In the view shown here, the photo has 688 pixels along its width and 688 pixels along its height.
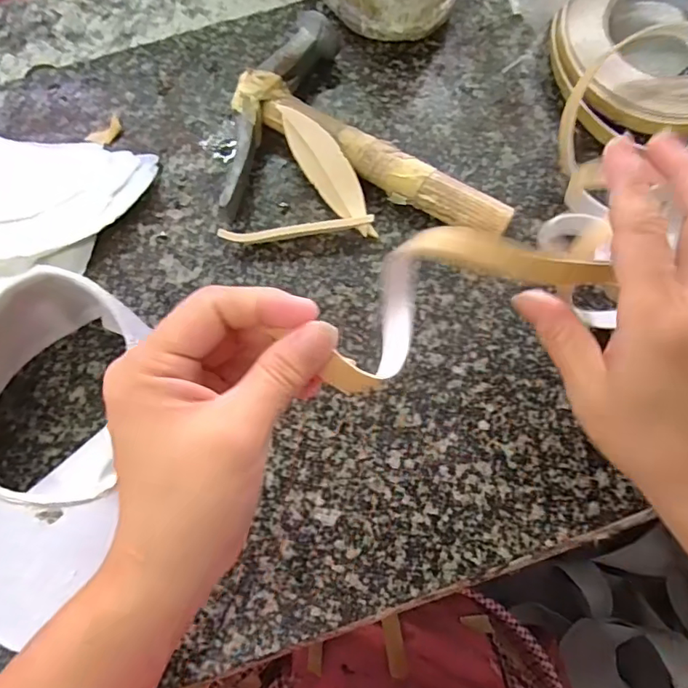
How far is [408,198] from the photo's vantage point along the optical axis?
0.986ft

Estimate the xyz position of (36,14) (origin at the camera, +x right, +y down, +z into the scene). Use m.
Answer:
(-0.231, -0.248, 0.385)

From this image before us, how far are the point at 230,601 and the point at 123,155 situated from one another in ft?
0.88

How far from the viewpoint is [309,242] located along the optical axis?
31.2 cm

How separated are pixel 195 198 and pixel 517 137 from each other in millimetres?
208

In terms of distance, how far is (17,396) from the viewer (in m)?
0.29

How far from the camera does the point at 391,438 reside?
280mm

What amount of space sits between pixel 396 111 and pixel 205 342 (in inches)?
9.09

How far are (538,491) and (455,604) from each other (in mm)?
159

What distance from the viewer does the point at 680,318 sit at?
0.18 metres

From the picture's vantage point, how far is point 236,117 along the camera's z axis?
307 millimetres

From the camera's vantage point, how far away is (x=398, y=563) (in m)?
0.26

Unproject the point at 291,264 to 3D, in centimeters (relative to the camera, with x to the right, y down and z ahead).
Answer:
(-3.2, -4.8, 30.8)

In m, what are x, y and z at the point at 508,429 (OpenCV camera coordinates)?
(0.090, 0.047, 0.280)

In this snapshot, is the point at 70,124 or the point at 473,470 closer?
the point at 473,470

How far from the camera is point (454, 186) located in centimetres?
29.7

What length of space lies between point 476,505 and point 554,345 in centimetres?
10.1

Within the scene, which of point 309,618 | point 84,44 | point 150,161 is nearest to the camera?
point 309,618

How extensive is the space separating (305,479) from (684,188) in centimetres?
21.6

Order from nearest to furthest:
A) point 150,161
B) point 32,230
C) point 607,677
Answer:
point 32,230 < point 150,161 < point 607,677

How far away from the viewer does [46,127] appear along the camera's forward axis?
1.100 ft

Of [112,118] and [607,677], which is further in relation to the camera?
[607,677]

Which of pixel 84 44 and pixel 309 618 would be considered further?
pixel 84 44
